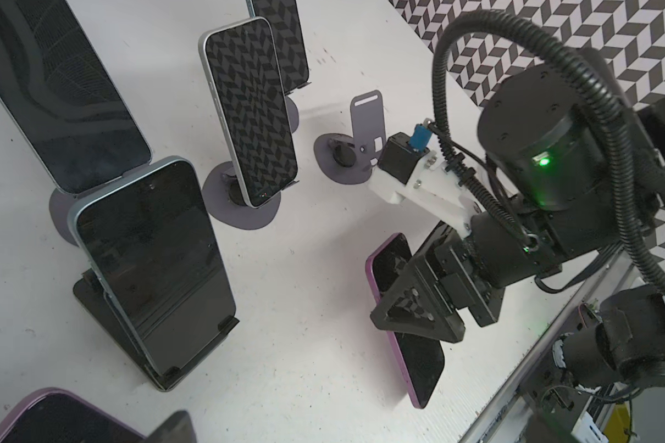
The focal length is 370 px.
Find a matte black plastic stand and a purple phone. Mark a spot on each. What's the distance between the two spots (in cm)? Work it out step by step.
Matte black plastic stand: pixel (336, 160), depth ≈ 50.1 cm
Purple phone: pixel (420, 352), depth ≈ 34.1 cm
Difference across the image ≈ 20.6 cm
Depth difference = 50.1 − 34.1 = 16.0 cm
Total distance = √(difference across the image² + depth difference²) = √(20.6² + 16.0²) = 26.1 cm
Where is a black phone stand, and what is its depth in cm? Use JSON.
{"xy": [87, 289], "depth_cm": 30.8}
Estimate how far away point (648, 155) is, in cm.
18.9
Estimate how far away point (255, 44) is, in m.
0.31
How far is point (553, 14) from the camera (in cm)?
63.7
